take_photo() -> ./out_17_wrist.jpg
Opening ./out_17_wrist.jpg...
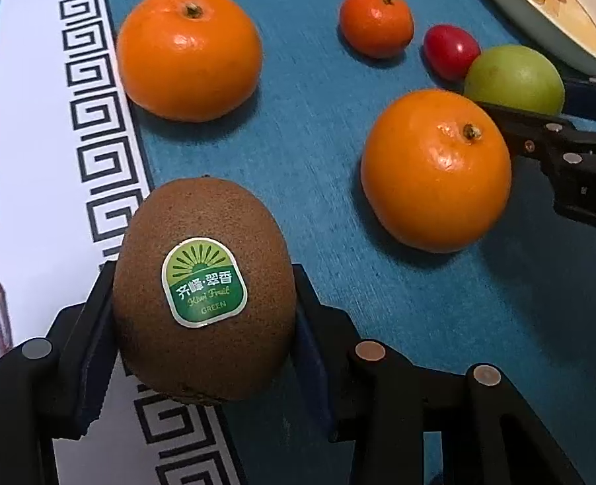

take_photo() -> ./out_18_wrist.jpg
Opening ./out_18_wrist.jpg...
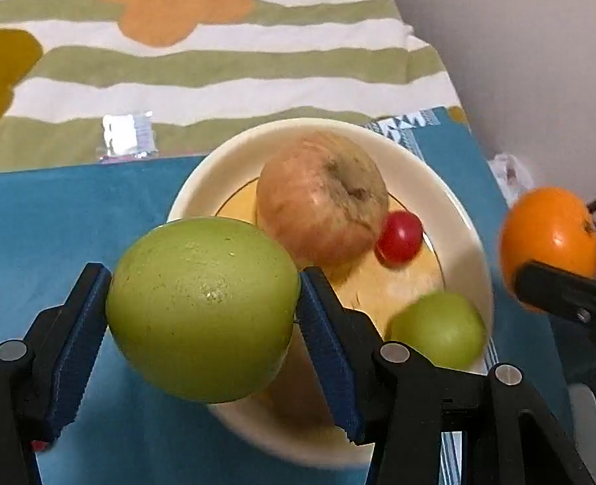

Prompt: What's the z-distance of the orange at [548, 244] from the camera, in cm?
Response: roughly 15.3 centimeters

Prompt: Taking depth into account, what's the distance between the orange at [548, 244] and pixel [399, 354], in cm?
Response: roughly 11.5 centimeters

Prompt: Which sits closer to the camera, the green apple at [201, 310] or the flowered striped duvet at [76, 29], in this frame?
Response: the green apple

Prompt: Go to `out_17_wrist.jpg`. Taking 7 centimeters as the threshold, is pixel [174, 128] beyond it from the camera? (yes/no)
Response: yes

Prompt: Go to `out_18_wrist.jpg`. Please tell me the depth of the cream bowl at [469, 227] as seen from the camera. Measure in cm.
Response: roughly 25.5 centimeters

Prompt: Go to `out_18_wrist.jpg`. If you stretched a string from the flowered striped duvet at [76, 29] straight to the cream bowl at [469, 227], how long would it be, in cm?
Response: roughly 57.6 centimeters

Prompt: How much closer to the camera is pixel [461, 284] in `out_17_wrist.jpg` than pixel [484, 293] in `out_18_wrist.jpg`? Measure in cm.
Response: 7.6 centimeters

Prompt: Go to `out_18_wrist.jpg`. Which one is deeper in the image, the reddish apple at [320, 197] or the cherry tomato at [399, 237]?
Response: the cherry tomato

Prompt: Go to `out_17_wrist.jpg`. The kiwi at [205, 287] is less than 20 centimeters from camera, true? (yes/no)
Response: yes

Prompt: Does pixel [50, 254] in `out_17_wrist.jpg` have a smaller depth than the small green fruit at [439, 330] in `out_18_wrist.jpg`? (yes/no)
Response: yes

